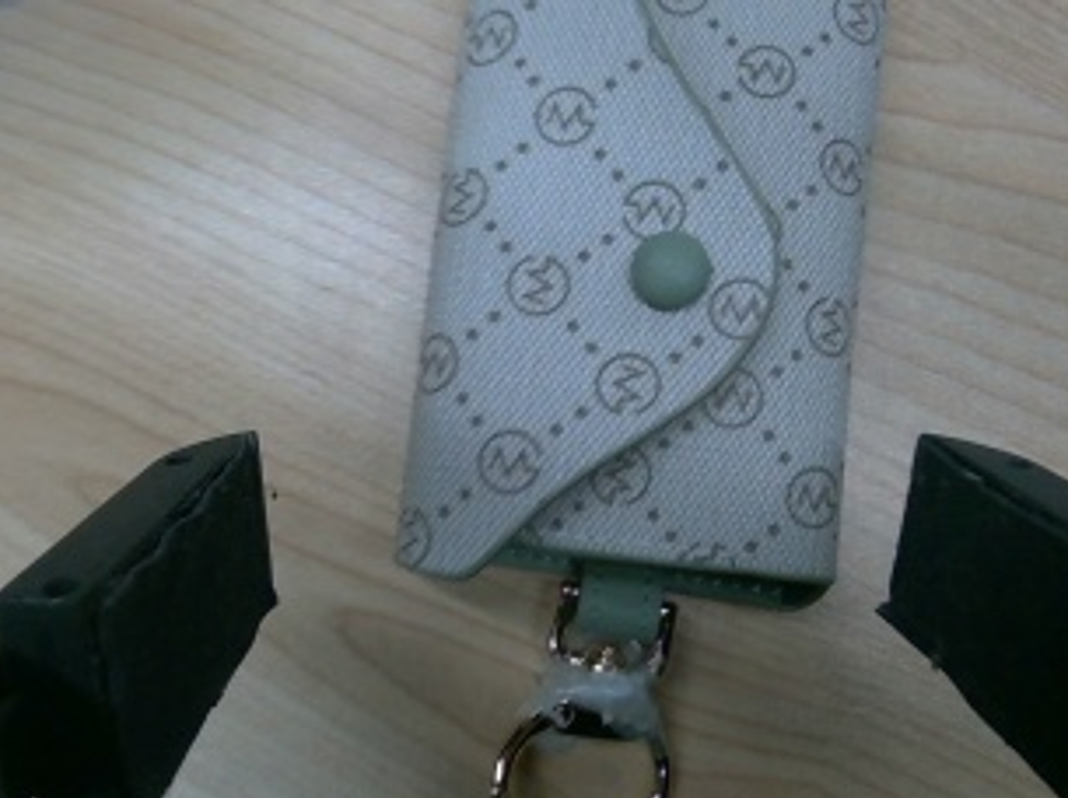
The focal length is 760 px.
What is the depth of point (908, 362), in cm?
12.5
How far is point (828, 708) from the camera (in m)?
0.12
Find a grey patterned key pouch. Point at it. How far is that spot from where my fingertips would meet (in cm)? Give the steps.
Where the fingertips would meet: pixel (573, 463), depth ~ 11.2 cm
Grey patterned key pouch: pixel (625, 460), depth ~ 10.3 cm
Forward = object depth - fingertip depth = 10.3 - 11.2 = -0.9 cm
Right of the fingertips ~ 0.6 cm
Down from the fingertips ~ -0.1 cm
Total distance = sqrt(forward**2 + right**2 + down**2) = sqrt((-0.9)**2 + 0.6**2 + (-0.1)**2) = 1.1 cm
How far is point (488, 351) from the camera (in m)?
0.10
